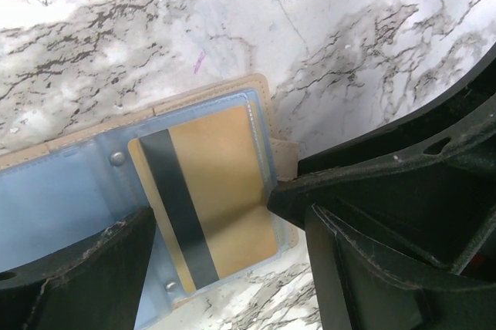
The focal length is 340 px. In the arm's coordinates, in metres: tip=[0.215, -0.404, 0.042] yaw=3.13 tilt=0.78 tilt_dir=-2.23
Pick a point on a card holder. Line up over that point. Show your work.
Card holder: at (10, 209)
Going straight down, the gripper lands at: (217, 202)
Offset right in the image: about -0.083 m
Offset up in the image: about 0.010 m (measured in the arm's xy plane; from this camera angle, the point appears below the landing spot)
Image right, in the arm's axes = (cos(yaw), sin(yaw)) = (cos(3.13), sin(3.13)) = (-1.000, 0.012)
Image up, in the arm's axes = (-sin(yaw), cos(yaw)) = (-0.012, -1.000)
Move = offset right * image right + offset up * image up = -0.083 * (-1.000, 0.012) + 0.010 * (-0.012, -1.000) = (0.083, -0.011) m
New position = tip + move = (0.215, -0.404) + (0.083, -0.011) = (0.298, -0.415) m
Length of the move = sqrt(0.083^2 + (-0.011)^2) = 0.084 m
Lined up before moving (within 0.02 m)? 0.084 >= 0.02, so no
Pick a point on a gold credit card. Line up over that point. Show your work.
Gold credit card: at (196, 159)
Going straight down, the gripper lands at: (217, 202)
Offset right in the image: about -0.010 m
Offset up in the image: about 0.023 m
Image right, in the arm's axes = (cos(yaw), sin(yaw)) = (cos(3.13), sin(3.13)) = (-1.000, 0.012)
Image up, in the arm's axes = (-sin(yaw), cos(yaw)) = (-0.012, -1.000)
Move = offset right * image right + offset up * image up = -0.010 * (-1.000, 0.012) + 0.023 * (-0.012, -1.000) = (0.010, -0.023) m
New position = tip + move = (0.215, -0.404) + (0.010, -0.023) = (0.225, -0.427) m
Length of the move = sqrt(0.010^2 + (-0.023)^2) = 0.025 m
Lined up before moving (within 0.02 m)? 0.025 >= 0.02, so no
